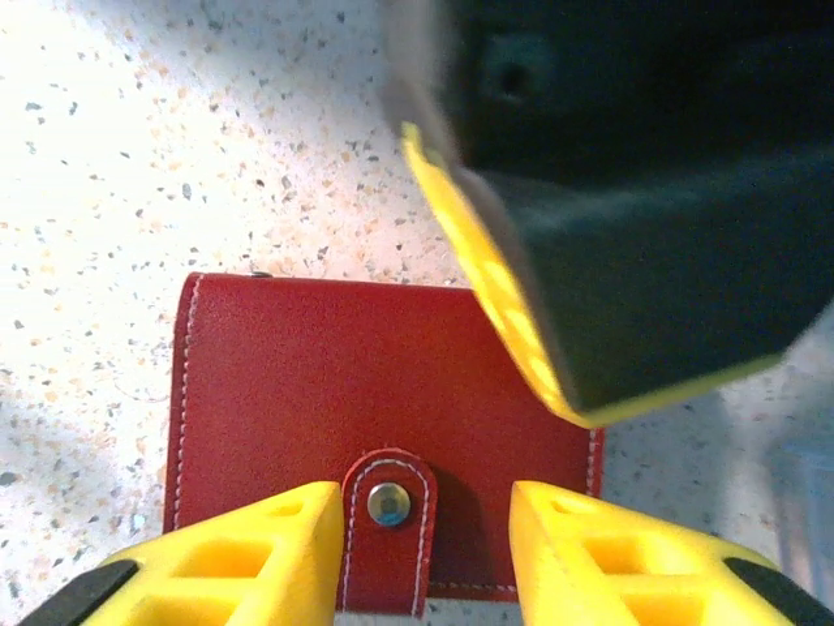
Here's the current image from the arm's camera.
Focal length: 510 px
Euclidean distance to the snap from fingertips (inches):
0.9
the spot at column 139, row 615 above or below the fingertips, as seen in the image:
below
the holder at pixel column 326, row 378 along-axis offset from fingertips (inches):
1.3
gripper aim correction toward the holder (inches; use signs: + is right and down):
[-0.9, -0.3]
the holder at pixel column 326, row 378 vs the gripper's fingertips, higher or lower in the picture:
higher
